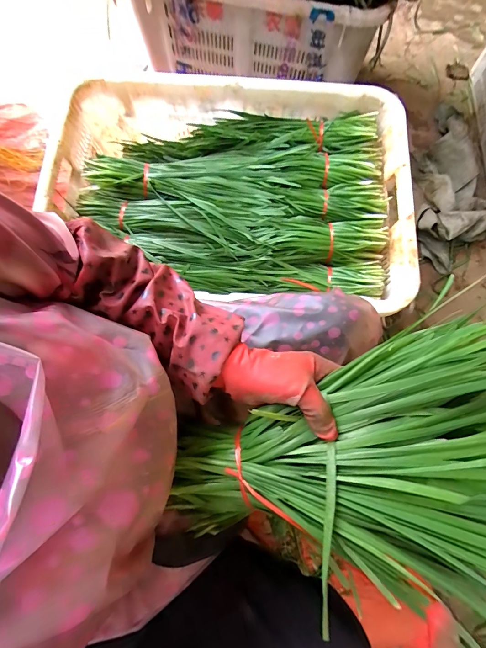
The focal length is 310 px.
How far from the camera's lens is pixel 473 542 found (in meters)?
0.241

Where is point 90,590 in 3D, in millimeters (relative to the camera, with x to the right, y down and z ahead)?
(-87, 151, 177)

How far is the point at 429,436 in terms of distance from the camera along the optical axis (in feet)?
0.914

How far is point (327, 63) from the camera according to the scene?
792 millimetres

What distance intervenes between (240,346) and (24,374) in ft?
0.607

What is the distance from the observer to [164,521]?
1.136 ft

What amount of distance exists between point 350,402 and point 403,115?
1.948 ft

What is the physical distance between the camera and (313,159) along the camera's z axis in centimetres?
63.1

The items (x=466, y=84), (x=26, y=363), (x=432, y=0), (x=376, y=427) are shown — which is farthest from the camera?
(x=432, y=0)

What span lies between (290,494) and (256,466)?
0.040 meters

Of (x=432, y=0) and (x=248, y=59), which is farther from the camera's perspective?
(x=432, y=0)

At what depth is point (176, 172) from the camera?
65.1 cm

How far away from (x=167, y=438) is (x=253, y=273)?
0.385 m

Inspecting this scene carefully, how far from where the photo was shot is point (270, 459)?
1.005 feet

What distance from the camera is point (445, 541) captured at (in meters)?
0.245

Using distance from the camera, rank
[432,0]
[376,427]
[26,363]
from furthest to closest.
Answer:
[432,0]
[376,427]
[26,363]

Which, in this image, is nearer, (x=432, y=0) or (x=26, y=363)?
(x=26, y=363)

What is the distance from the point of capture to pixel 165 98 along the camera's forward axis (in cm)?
64.5

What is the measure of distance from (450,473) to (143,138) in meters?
0.846

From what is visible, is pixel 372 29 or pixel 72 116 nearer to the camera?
pixel 72 116

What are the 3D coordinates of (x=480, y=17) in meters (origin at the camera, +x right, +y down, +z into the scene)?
(0.850, -1.097, 1.120)

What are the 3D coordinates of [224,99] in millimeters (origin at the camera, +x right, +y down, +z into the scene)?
(-39, -465, 647)

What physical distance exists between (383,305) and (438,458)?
1.011 feet
